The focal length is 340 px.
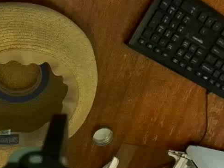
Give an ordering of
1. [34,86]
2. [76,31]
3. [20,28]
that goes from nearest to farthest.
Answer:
[20,28], [76,31], [34,86]

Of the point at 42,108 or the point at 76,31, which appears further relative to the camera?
the point at 42,108

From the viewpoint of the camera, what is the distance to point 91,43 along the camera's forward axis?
0.625 m

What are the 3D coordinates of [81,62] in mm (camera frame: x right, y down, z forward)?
(-50, -35, 551)

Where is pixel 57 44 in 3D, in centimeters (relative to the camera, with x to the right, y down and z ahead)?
(-8.4, -6.1, 52.3)

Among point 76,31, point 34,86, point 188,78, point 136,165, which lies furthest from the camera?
point 136,165

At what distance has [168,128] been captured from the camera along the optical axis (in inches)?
29.86

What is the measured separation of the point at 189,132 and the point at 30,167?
2.320ft

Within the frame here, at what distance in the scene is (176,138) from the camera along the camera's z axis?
30.61 inches

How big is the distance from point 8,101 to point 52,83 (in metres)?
0.088

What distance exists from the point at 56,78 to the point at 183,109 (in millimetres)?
293

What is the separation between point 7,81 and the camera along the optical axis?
607 mm

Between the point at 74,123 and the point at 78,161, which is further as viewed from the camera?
the point at 78,161

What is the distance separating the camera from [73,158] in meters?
0.726

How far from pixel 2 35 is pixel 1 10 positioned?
0.124 ft

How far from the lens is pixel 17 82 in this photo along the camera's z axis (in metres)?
0.614

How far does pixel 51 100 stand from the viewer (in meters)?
0.637

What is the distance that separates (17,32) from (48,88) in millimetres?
164

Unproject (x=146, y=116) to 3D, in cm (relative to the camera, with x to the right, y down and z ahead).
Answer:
(7.3, 7.1, 73.0)

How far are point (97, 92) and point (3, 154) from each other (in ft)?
0.716

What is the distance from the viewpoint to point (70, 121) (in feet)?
1.887

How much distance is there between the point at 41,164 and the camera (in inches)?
4.39

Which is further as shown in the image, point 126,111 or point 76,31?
point 126,111
